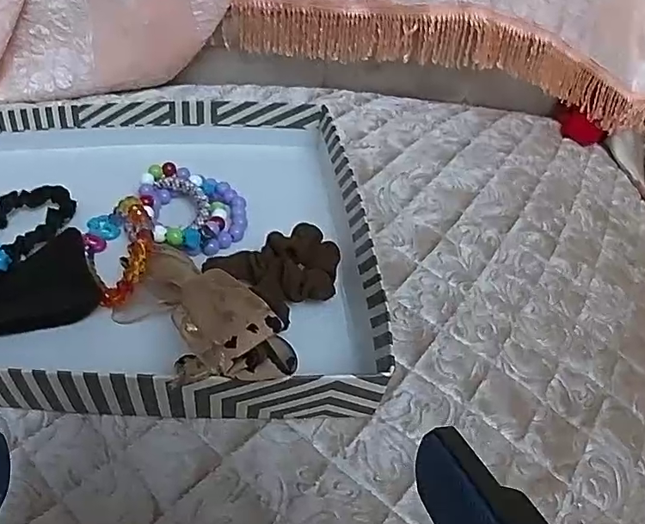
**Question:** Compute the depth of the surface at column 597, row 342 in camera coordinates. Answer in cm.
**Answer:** Somewhere near 29.1 cm.

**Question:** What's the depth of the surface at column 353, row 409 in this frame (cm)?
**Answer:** Roughly 23.0 cm.

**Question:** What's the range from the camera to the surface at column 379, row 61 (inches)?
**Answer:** 18.5 in, roughly.

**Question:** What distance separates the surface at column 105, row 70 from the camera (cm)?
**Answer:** 42.1 cm.

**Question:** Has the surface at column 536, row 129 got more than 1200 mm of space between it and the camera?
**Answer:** no

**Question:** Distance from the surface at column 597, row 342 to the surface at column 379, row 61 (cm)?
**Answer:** The distance is about 31.2 cm.

